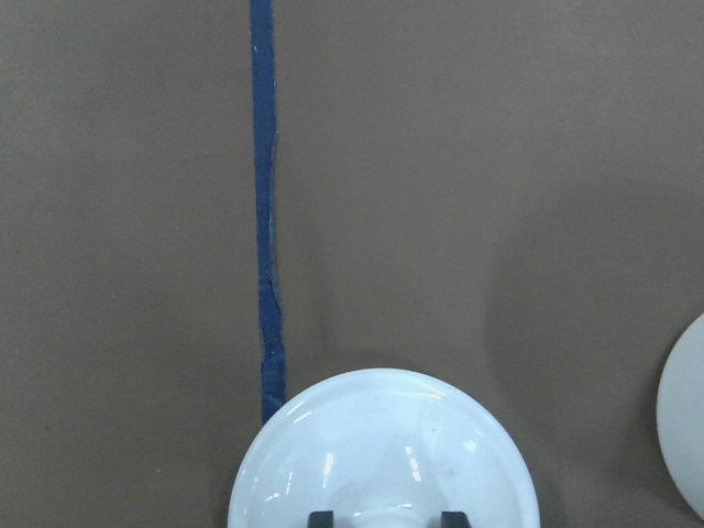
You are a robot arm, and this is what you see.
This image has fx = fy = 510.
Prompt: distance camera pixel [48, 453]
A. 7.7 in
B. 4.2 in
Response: A.

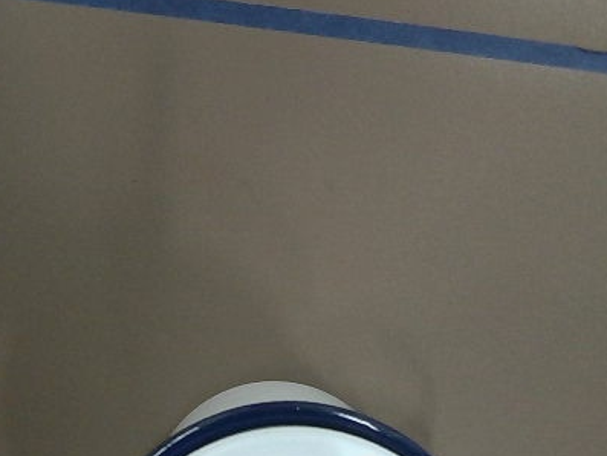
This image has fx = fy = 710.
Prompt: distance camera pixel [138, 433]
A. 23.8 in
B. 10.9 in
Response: B.

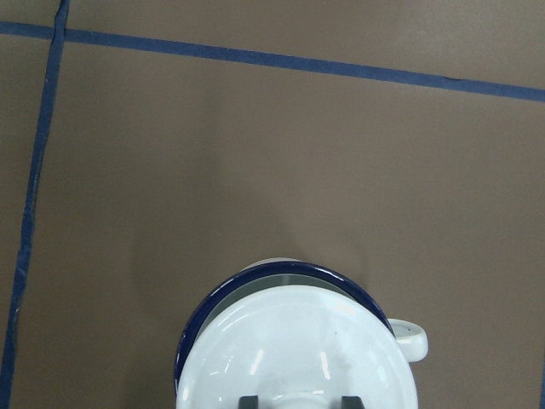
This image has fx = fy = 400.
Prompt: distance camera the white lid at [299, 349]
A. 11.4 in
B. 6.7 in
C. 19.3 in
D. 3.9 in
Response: B.

